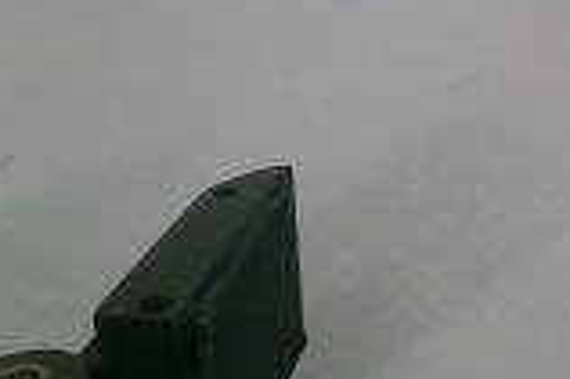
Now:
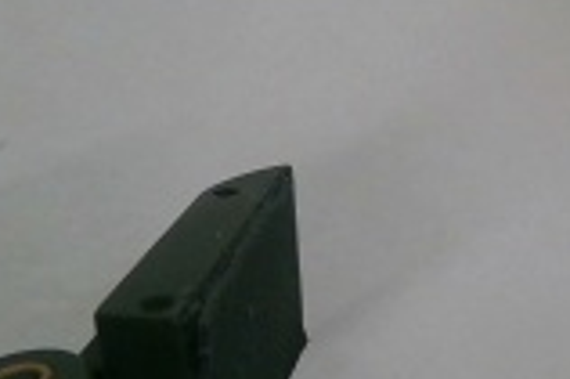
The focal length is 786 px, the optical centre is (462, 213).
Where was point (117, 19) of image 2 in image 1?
[130, 19]
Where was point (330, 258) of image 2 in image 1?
[359, 273]
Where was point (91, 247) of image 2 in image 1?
[103, 267]
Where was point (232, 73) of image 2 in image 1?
[254, 74]
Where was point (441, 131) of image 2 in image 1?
[482, 130]
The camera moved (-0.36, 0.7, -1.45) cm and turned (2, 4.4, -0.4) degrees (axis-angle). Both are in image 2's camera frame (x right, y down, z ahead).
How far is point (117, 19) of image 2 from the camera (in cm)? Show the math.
Match in image 1: (130, 19)
Lens distortion: small
Without the rotation = (130, 19) rotated by (-2, -4.4, 0.4) degrees = (61, 39)
Shift in x = 61 - 117 = -56 px
Pixels from centre = 61 - 462 = -401 px
Depth = (focal length * move right - pixels from centre * move ahead) / shift = (786 * (-0.36) - (-401) * (-1.45)) / (-56) = (-282.96 - 581.45) / (-56) = -864.41 / (-56) = 15.4 cm
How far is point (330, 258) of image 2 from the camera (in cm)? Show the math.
Match in image 1: (359, 273)
Lens distortion: small
Without the rotation = (359, 273) rotated by (-2, -4.4, 0.4) degrees = (296, 301)
Shift in y = 301 - 258 = 43 px
Pixels from centre = 301 - 213 = 88 px
Depth = (focal length * move down - pixels from centre * move ahead) / shift = (786 * 0.7 - 88 * (-1.45)) / 43 = (550.2 - (-127.6)) / 43 = 677.8 / 43 = 15.8 cm
